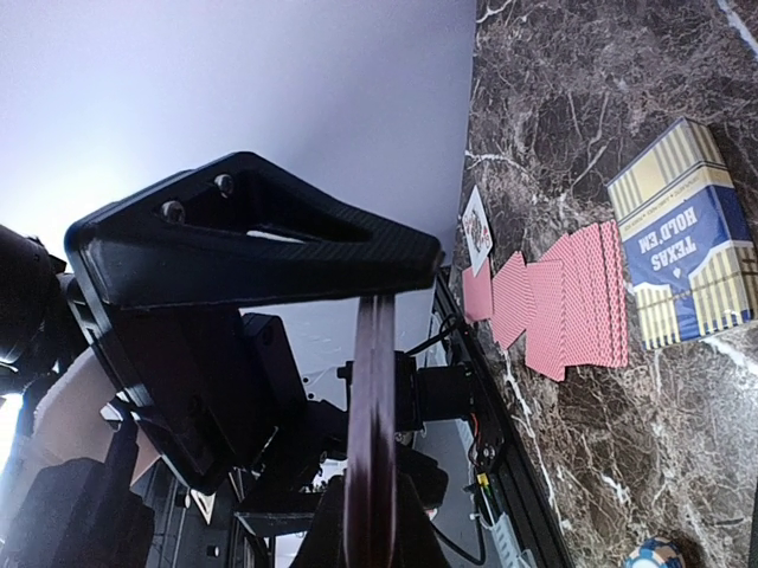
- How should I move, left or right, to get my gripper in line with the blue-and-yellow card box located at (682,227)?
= right
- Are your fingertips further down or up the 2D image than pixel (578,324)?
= down
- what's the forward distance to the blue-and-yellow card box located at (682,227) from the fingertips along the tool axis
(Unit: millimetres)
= 72
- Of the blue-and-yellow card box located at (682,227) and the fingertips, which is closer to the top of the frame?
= the blue-and-yellow card box located at (682,227)
